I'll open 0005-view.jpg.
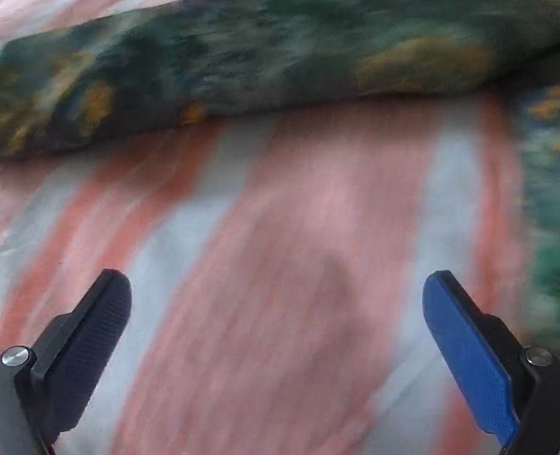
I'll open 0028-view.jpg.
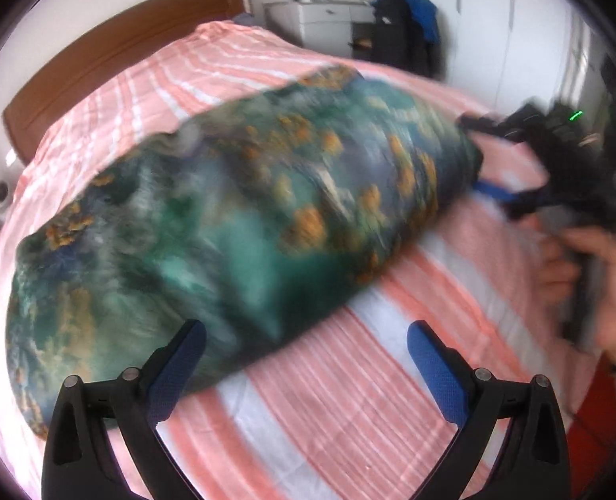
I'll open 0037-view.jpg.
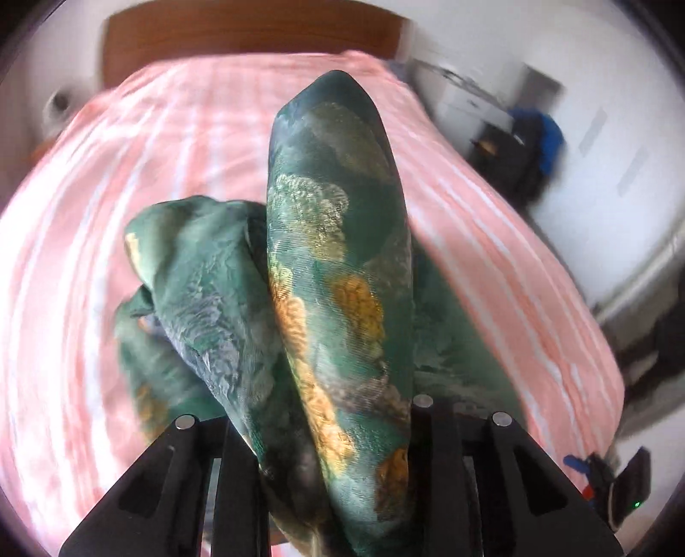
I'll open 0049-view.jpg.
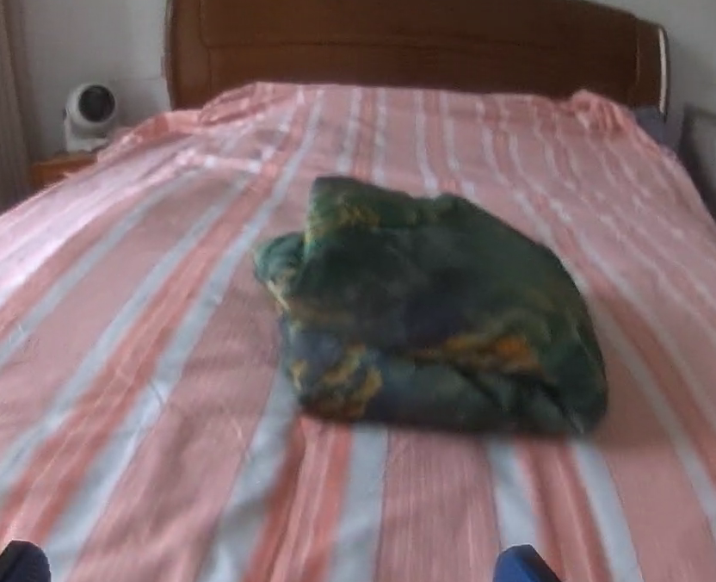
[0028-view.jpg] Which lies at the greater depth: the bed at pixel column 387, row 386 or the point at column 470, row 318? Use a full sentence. Of the bed at pixel column 387, row 386 and the point at column 470, row 318, the camera is farther from the point at column 470, row 318.
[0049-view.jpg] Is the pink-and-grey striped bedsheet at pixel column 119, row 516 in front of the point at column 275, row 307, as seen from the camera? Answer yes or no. yes
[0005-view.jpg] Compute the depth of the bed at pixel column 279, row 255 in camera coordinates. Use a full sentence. From the look of it, the bed at pixel column 279, row 255 is 161 mm from the camera.
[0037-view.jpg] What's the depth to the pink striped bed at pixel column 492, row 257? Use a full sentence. Looking through the camera, the pink striped bed at pixel column 492, row 257 is about 518 mm away.
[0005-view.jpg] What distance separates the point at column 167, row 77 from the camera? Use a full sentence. The distance between the camera and the point at column 167, row 77 comes out to 190 mm.
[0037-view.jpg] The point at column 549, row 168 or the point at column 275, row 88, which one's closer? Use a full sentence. From the camera's viewpoint, the closer of the point at column 275, row 88 and the point at column 549, row 168 is the point at column 275, row 88.
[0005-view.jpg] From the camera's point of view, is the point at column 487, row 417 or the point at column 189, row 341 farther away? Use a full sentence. Of the point at column 189, row 341 and the point at column 487, row 417, the one sitting further away is the point at column 189, row 341.
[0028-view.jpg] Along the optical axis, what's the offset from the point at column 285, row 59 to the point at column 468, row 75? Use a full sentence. Relative to the camera, the point at column 468, row 75 is deeper than the point at column 285, row 59 by 689 mm.
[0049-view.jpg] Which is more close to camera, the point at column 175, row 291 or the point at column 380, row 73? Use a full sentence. Between the point at column 175, row 291 and the point at column 380, row 73, the one more in the foreground is the point at column 175, row 291.
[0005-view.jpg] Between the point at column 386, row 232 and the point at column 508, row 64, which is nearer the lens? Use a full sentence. The nearer to the camera, of the point at column 508, row 64 and the point at column 386, row 232, is the point at column 386, row 232.
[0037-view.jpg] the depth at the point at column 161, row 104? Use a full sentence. In camera coordinates, the point at column 161, row 104 has a depth of 649 mm.
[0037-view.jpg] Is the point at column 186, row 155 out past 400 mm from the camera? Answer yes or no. yes
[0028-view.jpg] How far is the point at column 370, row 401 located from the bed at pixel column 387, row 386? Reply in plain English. Straight-line distance, the point at column 370, row 401 to the bed at pixel column 387, row 386: 14 mm.
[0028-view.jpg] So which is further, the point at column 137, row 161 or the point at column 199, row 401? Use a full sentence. Comparing how far the point at column 137, row 161 and the point at column 199, row 401 are from the camera, the farther is the point at column 137, row 161.
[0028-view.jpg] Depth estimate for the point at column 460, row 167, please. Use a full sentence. From where the picture was taken, the point at column 460, row 167 is about 188 mm away.
